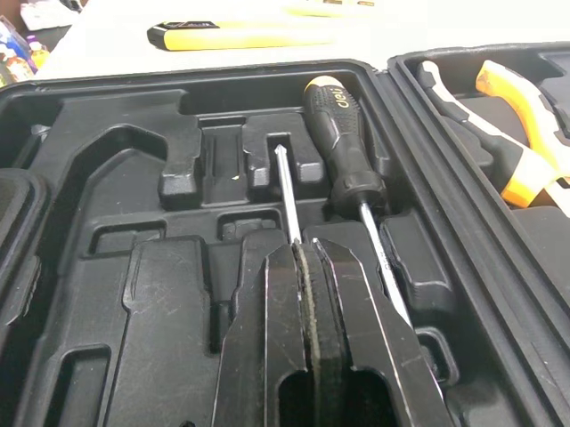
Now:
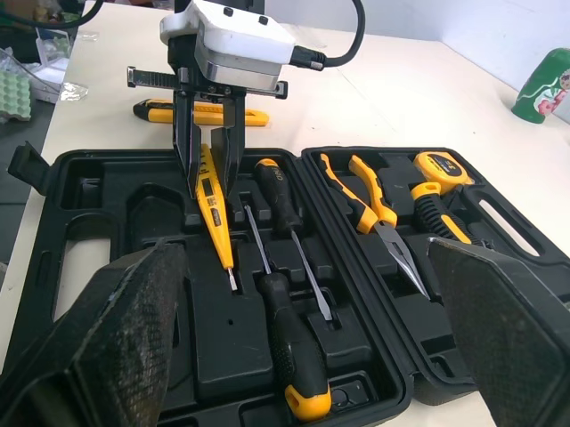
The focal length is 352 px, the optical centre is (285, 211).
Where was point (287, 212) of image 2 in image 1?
[353, 165]
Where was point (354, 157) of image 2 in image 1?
[488, 63]
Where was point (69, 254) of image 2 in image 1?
out of view
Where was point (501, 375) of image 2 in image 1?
on the gripper
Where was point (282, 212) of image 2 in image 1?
[344, 165]
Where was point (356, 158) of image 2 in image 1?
[493, 65]
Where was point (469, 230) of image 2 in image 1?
out of view
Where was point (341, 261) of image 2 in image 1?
[472, 271]
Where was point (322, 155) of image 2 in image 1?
[427, 63]
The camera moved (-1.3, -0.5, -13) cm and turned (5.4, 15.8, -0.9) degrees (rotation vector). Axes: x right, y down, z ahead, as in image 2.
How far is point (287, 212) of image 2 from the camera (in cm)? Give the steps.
In image 1: (353, 165)
Lens distortion: small
Without the rotation = (353, 165) rotated by (-5.4, -15.8, 0.9) degrees = (255, 199)
Parallax in x = 255 − 287 = -32 px
Pixels from centre = 255 − 285 = -30 px
Depth = (focal length × move right − pixels from centre × move ahead) ÷ parallax = (352 × (-1.3) − (-30) × (-13)) ÷ (-32) = (-457.6 − 390) ÷ (-32) = -847.6 ÷ (-32) = 26.5 cm
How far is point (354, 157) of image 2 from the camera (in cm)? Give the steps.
In image 1: (488, 63)
Lens distortion: small
Without the rotation = (488, 63) rotated by (-5.4, -15.8, 0.9) degrees = (371, 116)
Parallax in y = 116 − 157 = -41 px
Pixels from centre = 116 − 211 = -95 px
Depth = (focal length × move down − pixels from centre × move ahead) ÷ parallax = (352 × (-0.5) − (-95) × (-13)) ÷ (-41) = (-176 − 1235) ÷ (-41) = -1411 ÷ (-41) = 34.4 cm
